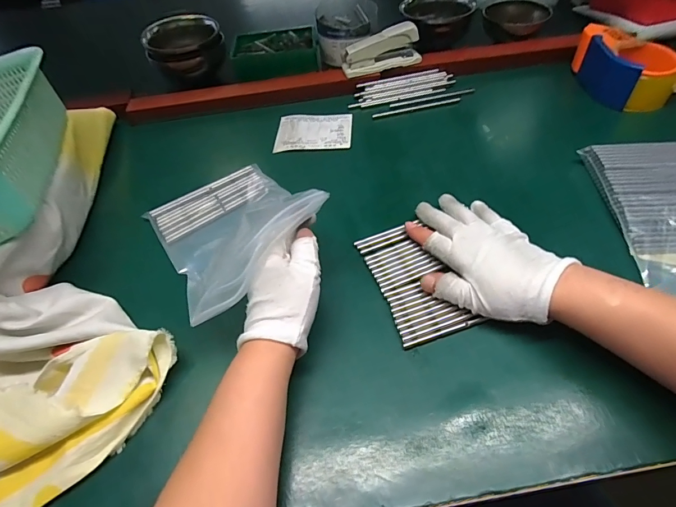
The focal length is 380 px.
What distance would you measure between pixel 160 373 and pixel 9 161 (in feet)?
0.739

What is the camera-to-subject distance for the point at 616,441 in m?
0.275

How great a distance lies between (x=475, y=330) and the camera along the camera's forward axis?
1.107 ft

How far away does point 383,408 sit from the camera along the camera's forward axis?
30.4 cm

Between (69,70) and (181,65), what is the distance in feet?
4.965

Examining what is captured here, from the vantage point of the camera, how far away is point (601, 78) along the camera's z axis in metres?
0.543

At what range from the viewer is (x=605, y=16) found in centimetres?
65.8

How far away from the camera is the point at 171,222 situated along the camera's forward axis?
1.461ft

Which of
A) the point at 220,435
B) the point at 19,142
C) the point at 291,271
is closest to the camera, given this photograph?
the point at 220,435

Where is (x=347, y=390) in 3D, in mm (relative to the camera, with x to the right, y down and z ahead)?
(8, 113, 315)

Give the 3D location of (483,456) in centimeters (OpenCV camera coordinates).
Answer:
(10.5, 14.7, 27.7)

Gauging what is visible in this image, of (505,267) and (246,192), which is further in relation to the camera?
(246,192)

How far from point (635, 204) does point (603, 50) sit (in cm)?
26.7

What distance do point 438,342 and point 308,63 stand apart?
51.8cm

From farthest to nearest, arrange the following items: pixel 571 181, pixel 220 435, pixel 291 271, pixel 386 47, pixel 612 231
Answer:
pixel 386 47, pixel 571 181, pixel 612 231, pixel 291 271, pixel 220 435

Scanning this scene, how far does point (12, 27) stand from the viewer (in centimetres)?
152.5

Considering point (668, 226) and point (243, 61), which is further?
point (243, 61)

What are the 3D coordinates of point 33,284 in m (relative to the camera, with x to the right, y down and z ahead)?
(-0.306, 0.031, 0.385)

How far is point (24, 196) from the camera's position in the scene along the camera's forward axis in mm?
345

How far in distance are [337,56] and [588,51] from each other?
0.369 metres

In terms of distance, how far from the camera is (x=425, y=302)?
35.8 cm

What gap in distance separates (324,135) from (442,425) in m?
0.408

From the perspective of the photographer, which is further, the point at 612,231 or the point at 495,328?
the point at 612,231
